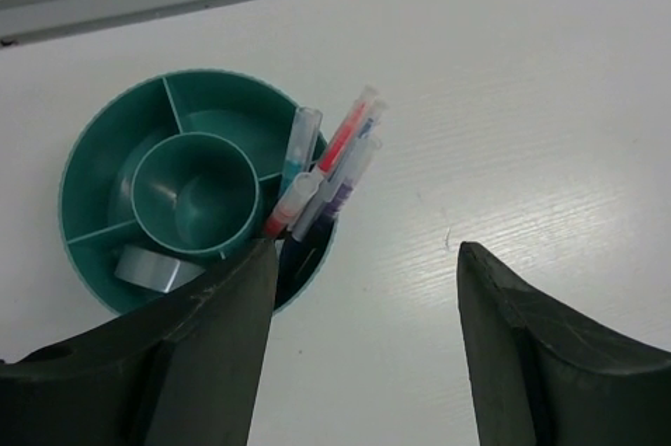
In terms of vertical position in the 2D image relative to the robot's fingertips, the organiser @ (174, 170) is further up.
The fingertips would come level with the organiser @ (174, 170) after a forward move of 132 mm.
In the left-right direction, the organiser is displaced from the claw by 119 mm to the left.
